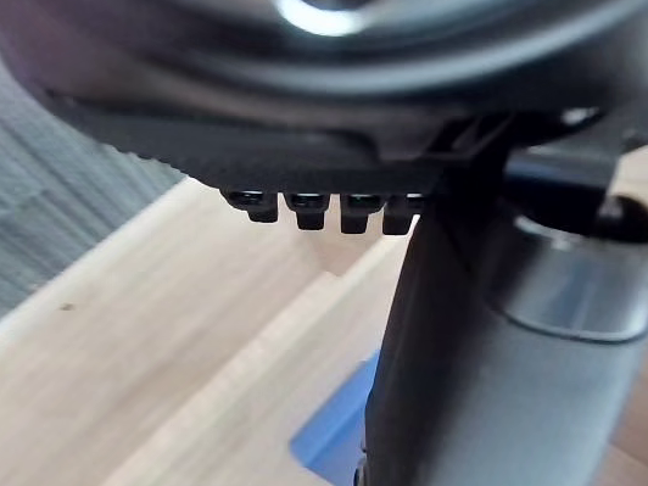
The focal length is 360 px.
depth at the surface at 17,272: 22.0 inches
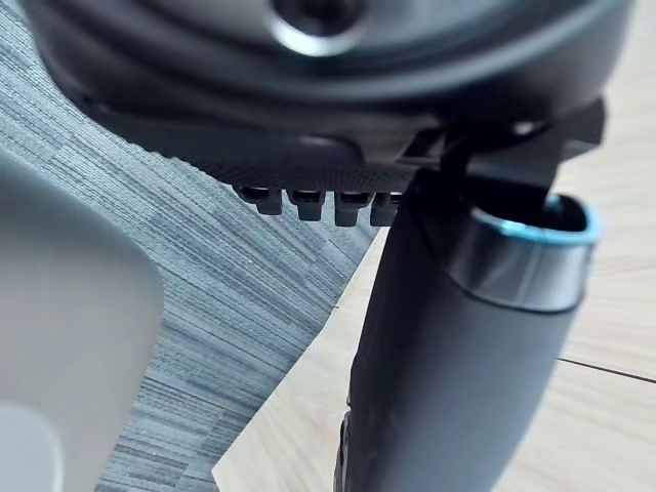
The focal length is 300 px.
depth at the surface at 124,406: 3.8 inches
